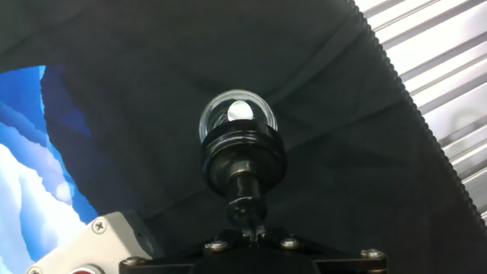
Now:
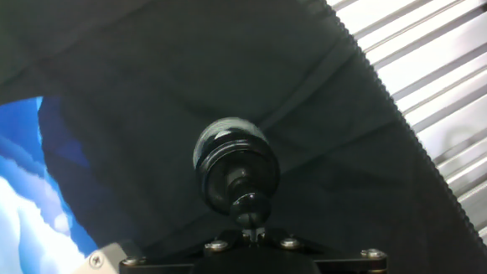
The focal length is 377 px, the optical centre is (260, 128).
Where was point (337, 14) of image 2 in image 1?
out of view
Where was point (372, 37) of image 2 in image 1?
[383, 16]
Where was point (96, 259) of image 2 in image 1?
[99, 224]
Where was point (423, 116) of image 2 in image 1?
[430, 98]
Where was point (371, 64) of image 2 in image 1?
[380, 42]
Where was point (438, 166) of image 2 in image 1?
[444, 147]
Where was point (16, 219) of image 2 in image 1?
[17, 187]
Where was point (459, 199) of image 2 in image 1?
[463, 181]
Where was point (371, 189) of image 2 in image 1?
[375, 169]
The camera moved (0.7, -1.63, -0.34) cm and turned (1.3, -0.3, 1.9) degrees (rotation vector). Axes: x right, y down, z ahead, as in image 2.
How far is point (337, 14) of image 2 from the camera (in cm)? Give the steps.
Match in image 1: out of view, so can't triangulate
Depth by eye ≈ 42.0 cm
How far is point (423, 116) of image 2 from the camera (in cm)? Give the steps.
Match in image 1: (430, 98)
Lens distortion: small
Corrected for the turn = (430, 98) rotated by (-1.3, 0.3, -1.9) degrees = (431, 101)
Parallax in y = 101 - 116 = -15 px
Pixels from centre = 101 - 128 = -27 px
Depth = (focal length * move down - pixels from centre * move ahead) / parallax = (377 * (-1.63) - (-27) * (-0.34)) / (-15) = (-614.51 - 9.18) / (-15) = -623.69 / (-15) = 41.6 cm
